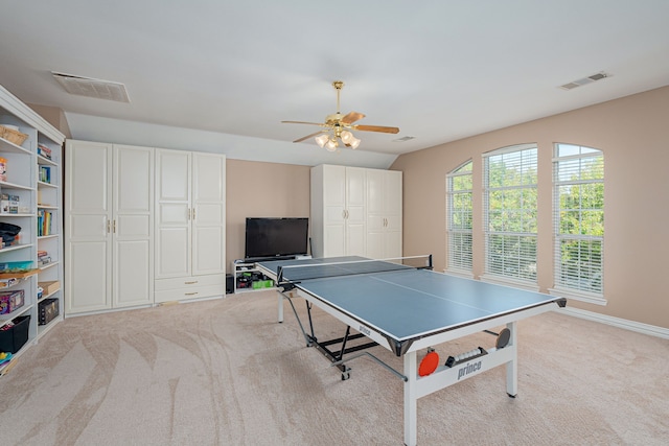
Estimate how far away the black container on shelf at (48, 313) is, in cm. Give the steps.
Opposite edges: (47, 298), (47, 324)
Actual size ≈ 29.6 cm
Size in the image = 324 − 298 = 26 px
Focal length ≈ 320 px
Depth = focal length × actual size ÷ size in the image = 320 × 29.6 ÷ 26 = 364.3 cm
